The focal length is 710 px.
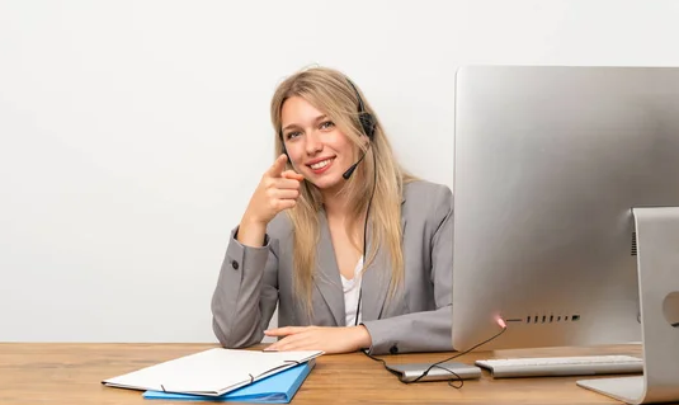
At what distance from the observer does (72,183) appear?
2.32 metres

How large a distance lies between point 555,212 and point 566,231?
3 centimetres

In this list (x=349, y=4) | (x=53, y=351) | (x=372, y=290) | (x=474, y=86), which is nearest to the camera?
(x=474, y=86)

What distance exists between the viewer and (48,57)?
2304 millimetres

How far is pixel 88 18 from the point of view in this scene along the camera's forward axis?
2300mm

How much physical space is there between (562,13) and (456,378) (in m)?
1.55

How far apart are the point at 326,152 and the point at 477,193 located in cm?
97

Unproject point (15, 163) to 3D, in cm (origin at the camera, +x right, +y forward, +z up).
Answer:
(-106, 231, 13)

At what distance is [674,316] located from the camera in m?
1.06

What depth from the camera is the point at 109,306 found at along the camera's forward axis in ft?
7.70

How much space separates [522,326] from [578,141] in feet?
0.96

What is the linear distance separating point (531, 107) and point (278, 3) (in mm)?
1430

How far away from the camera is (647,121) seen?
1061 mm

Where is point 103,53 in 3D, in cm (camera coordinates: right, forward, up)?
(-77, 230, 48)

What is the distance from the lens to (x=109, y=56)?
2302 millimetres

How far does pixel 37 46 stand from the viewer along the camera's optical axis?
230 centimetres

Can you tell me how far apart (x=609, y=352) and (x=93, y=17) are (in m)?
1.83

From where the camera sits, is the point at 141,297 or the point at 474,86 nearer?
the point at 474,86

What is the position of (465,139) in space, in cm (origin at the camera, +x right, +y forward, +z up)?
(18, 104, 9)

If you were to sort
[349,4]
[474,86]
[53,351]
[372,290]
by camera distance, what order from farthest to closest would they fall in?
[349,4] > [372,290] > [53,351] > [474,86]

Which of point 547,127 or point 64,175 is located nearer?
point 547,127

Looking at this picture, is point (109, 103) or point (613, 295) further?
point (109, 103)

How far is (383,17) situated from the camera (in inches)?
90.3
